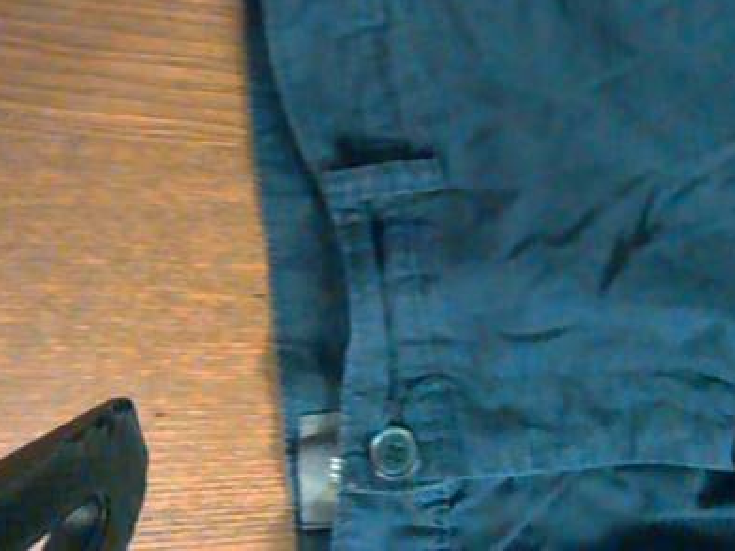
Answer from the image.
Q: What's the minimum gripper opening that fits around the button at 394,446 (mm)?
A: 17
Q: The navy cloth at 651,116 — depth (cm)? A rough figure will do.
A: 25
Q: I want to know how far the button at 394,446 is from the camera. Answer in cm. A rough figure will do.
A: 22
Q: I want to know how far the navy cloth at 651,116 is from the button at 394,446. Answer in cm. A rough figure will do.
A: 16
